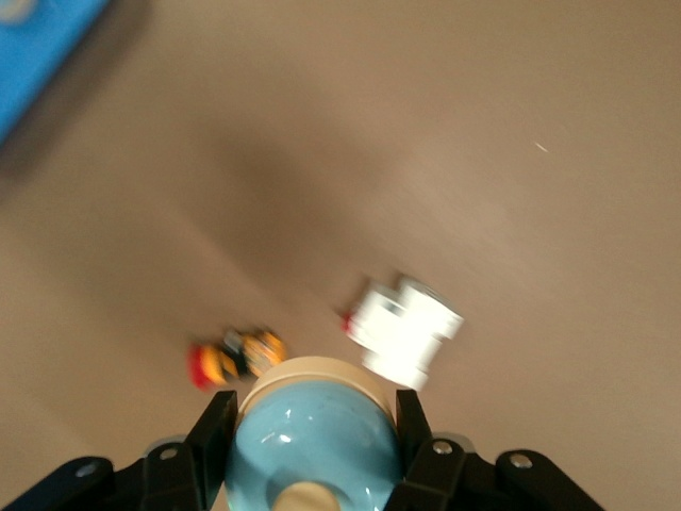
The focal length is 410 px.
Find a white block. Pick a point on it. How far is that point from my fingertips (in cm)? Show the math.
Where the fingertips would meet: at (315, 407), depth: about 16.4 cm
White block: at (403, 333), depth: about 32.5 cm
Forward = object depth - fingertip depth = 32.5 - 16.4 = 16.1 cm
Right of the fingertips: about 5.9 cm
Down from the fingertips: about 0.1 cm
Straight-line distance = sqrt(forward^2 + right^2 + down^2) = sqrt(16.1^2 + 5.9^2 + 0.1^2) = 17.1 cm
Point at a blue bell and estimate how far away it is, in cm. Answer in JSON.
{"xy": [309, 446], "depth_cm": 12.2}
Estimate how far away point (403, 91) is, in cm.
32.0
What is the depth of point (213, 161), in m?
0.343
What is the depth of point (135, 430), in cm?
40.5
